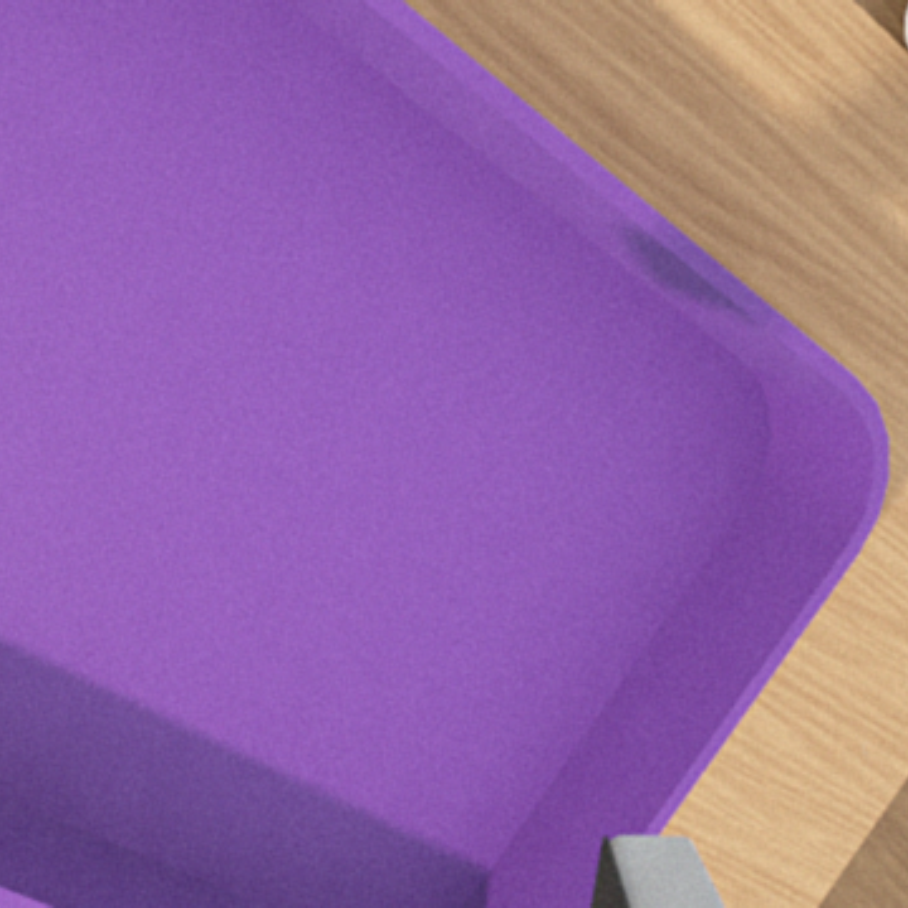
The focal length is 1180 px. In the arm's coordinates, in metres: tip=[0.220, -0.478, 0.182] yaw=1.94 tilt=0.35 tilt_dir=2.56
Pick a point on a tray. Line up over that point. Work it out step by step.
Tray: at (127, 447)
Going straight down, the gripper lands at: (110, 501)
Gap right in the image ≈ 0.005 m
Gap up in the image ≈ 0.012 m
Image right, in the arm's axes = (cos(yaw), sin(yaw)) = (cos(1.94), sin(1.94)) = (-0.361, 0.933)
Image up, in the arm's axes = (-sin(yaw), cos(yaw)) = (-0.933, -0.361)
Move = gap right × image right + gap up × image up = 0.005 × (-0.361, 0.933) + 0.012 × (-0.933, -0.361) = (-0.013, 0.000) m
Goal = tip + move = (0.220, -0.478) + (-0.013, 0.000) = (0.207, -0.478) m
Length of the move = √((-0.013)² + 0.000²) = 0.013 m
Lined up already (within 0.02 m)? 0.013 < 0.02, so yes
